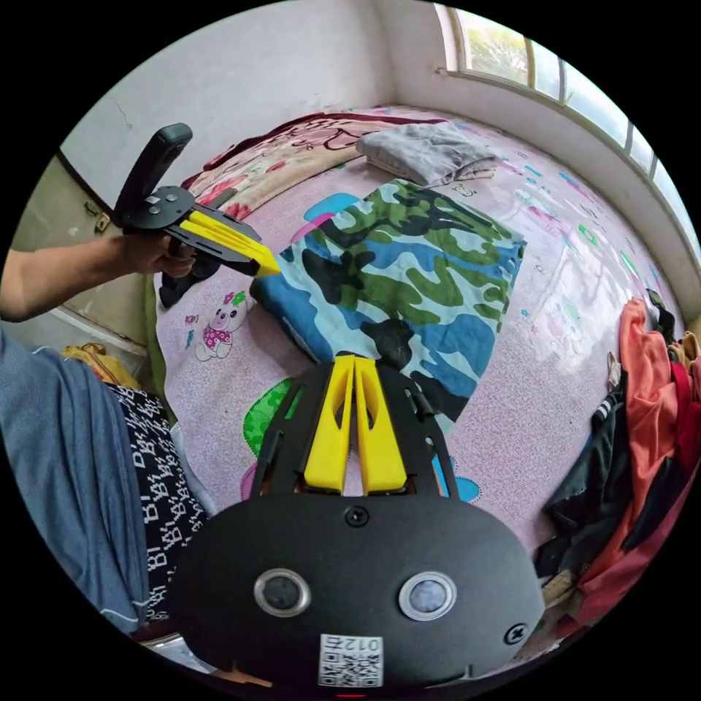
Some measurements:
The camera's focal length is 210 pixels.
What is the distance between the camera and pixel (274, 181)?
509 mm
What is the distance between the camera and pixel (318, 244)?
345 mm
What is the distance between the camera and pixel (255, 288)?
335 mm
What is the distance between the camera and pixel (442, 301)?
283 mm
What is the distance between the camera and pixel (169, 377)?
373 mm
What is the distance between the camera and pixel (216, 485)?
289 mm
